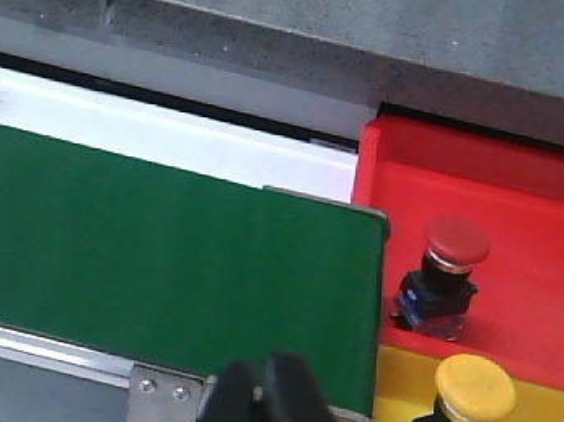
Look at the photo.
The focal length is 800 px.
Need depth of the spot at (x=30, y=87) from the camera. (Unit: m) Maybe 0.644 m.
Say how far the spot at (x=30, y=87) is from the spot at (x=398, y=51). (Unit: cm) approx 29.4 cm
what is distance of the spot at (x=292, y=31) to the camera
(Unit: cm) Estimated at 59.3 cm.
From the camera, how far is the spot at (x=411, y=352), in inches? 17.8 in or so.
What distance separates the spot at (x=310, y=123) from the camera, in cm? Looks like 65.2 cm.
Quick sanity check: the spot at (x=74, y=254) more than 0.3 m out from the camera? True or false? true
